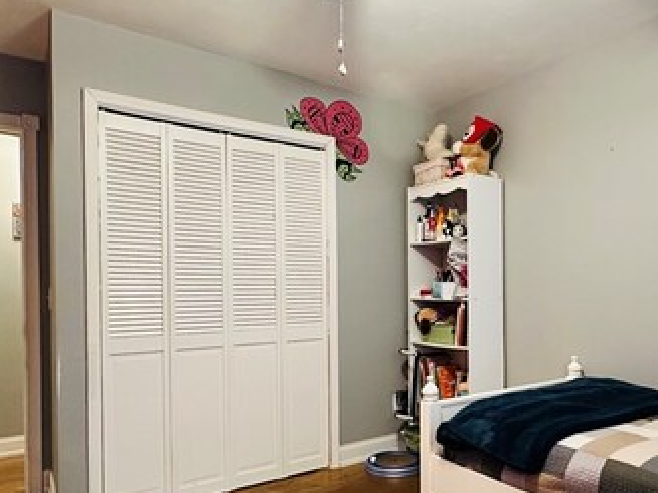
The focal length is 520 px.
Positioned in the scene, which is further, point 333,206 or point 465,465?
point 333,206

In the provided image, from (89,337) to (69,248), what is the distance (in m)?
0.42

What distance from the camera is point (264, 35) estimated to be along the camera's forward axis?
287 centimetres

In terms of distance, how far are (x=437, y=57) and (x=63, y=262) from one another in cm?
215

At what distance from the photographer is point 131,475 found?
2.78m

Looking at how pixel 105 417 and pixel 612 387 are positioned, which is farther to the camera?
pixel 105 417

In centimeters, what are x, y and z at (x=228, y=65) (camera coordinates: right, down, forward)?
(-50, -98, 318)

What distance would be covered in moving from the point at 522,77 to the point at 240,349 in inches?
90.9

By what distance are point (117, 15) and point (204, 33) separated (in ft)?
1.21

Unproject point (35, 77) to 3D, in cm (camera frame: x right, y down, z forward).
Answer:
(-154, -90, 342)

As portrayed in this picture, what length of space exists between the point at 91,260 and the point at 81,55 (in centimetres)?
97

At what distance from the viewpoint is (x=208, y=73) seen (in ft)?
10.2

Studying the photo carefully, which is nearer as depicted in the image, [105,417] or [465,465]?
[465,465]

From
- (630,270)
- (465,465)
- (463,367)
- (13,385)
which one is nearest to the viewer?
(465,465)

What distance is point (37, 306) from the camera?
3.32 metres

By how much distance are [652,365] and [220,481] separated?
238cm

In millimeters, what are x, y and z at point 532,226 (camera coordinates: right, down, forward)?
(1217, -119, 2927)

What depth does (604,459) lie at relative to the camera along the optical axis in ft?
4.58

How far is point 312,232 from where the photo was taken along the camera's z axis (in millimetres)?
3337

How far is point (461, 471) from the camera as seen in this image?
1873mm

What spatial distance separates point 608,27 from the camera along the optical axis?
8.06 feet

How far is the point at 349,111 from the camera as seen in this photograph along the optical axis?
347 cm

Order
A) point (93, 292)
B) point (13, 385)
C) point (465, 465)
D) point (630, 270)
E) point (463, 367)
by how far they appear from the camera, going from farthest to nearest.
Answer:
point (13, 385) → point (463, 367) → point (93, 292) → point (630, 270) → point (465, 465)
